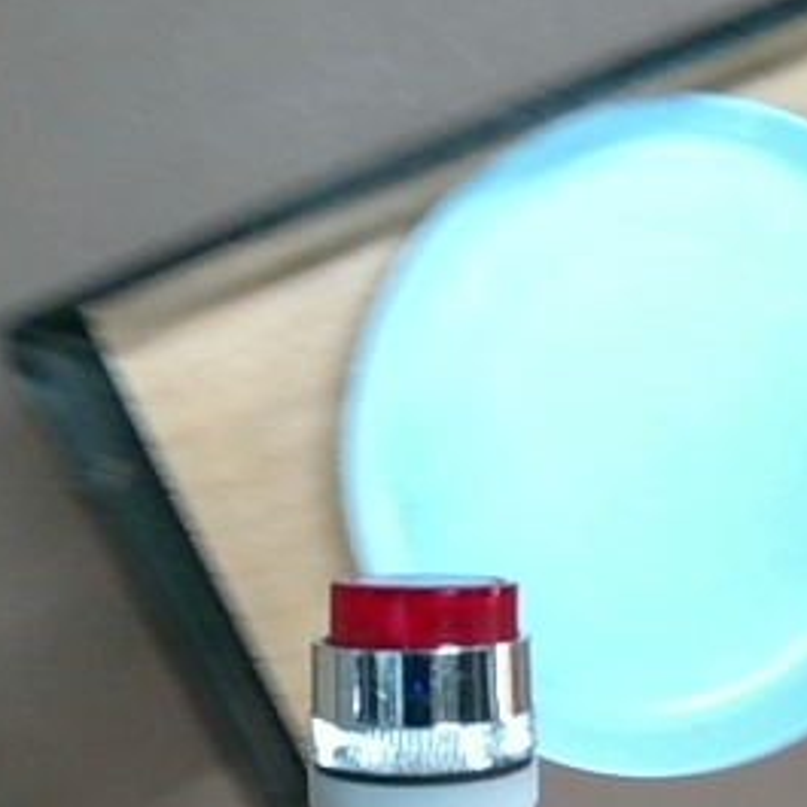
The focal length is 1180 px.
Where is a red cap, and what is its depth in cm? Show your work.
Position in the image: (379, 610)
Endpoints: (333, 612), (516, 612)
Span in pixels = 516 - 333 = 183 px
Real span ≈ 2.2 cm
Depth = focal length × real span / span in pixels = 1180 × 2.2 / 183 = 14.2 cm
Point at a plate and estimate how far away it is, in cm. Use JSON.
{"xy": [668, 370], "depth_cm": 33.1}
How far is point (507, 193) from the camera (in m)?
0.299
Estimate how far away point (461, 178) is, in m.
0.301
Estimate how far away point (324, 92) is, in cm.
44.7
